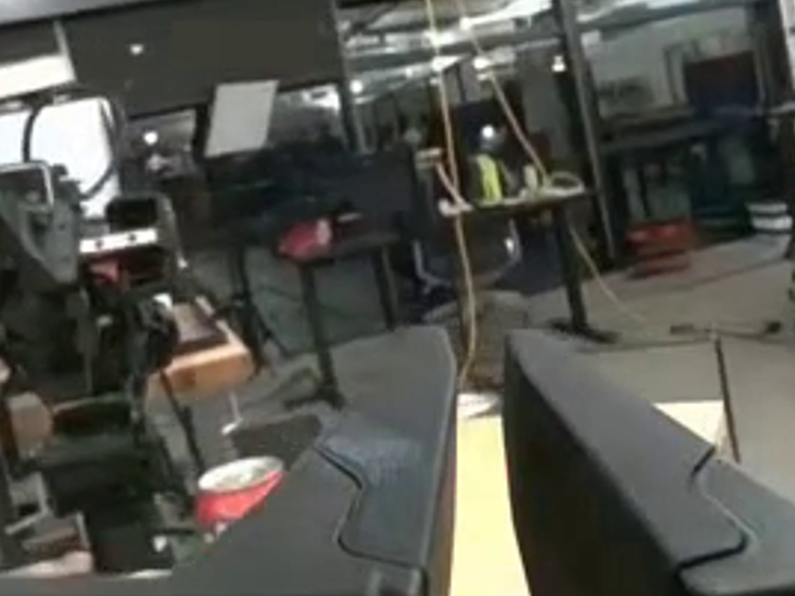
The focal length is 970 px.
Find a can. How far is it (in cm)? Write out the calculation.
Position in the image: (220, 487)
Endpoints: (197, 510), (281, 460)
Span in pixels = √((281 − 197)² + (510 − 460)²) = 98 px
True span ≈ 6.1 cm
Distance = focal length × true span ÷ span in pixels = 970 × 6.1 ÷ 98 = 60.4 cm
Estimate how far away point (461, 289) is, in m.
4.515
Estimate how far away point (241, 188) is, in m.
4.282
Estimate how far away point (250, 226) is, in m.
4.283
